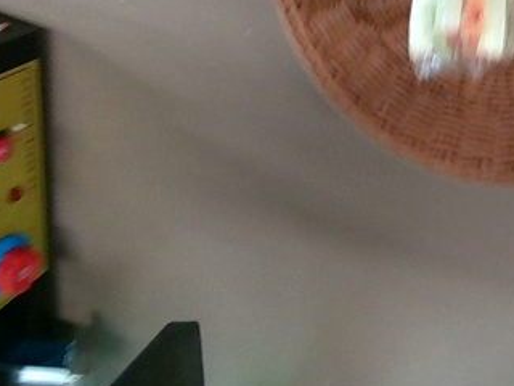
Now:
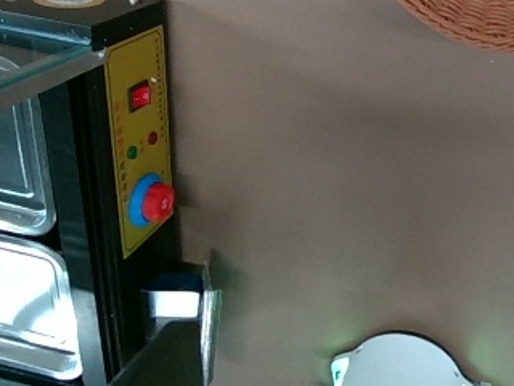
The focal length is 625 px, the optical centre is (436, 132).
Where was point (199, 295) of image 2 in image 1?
[65, 371]
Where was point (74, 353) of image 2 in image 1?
out of view
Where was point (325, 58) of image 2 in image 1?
[238, 129]
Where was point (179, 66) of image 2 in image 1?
[60, 107]
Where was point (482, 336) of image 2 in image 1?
out of view
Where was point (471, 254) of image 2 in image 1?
[393, 368]
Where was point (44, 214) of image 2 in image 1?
out of view
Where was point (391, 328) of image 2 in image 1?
out of view
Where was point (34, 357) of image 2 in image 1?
out of view
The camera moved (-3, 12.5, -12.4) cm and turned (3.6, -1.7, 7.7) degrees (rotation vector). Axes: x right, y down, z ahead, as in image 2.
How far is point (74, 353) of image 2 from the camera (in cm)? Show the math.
Same point in image 1: out of view, so can't triangulate
Depth ≈ 71.1 cm
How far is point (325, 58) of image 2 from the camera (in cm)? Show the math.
Same point in image 1: (238, 129)
Lens distortion: small
Corrected for the turn = (238, 129) rotated by (-3.6, 1.7, -7.7) degrees = (262, 193)
Parallax in y = 193 - 58 = 135 px
Pixels from centre = 193 - 132 = 61 px
Depth = (focal length * move down - pixels from centre * move ahead) / parallax = (625 * 12.5 - 61 * (-12.4)) / 135 = (7812.5 - (-756.4)) / 135 = 8568.9 / 135 = 63.5 cm
